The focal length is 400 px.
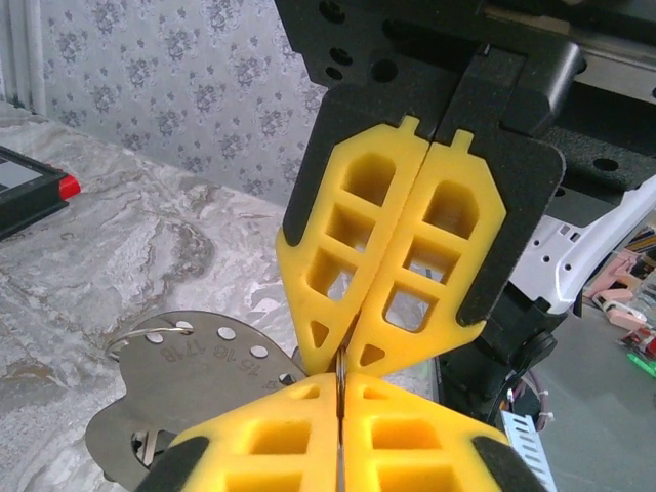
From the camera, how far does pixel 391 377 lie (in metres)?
0.44

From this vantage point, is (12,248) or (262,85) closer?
(12,248)

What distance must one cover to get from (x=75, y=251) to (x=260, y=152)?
0.35 m

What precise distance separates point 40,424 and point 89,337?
0.08 meters

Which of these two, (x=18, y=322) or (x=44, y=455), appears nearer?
(x=44, y=455)

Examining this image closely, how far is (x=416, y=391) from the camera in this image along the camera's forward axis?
43.3cm

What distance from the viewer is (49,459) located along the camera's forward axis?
0.27 metres

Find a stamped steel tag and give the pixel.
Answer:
[211, 369]

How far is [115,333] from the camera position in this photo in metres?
0.37

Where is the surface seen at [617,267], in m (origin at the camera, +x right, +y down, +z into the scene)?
(0.552, 0.040, 0.772)

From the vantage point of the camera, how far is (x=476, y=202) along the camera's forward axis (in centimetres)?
8.3

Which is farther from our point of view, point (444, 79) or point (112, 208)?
point (112, 208)

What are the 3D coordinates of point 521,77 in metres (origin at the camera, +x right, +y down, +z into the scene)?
(0.037, -0.034, 0.079)

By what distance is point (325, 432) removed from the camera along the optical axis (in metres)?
0.07

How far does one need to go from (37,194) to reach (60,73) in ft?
1.19

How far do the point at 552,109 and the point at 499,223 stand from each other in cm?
2.4

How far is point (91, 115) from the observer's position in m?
0.70

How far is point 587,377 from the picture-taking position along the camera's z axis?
554 mm
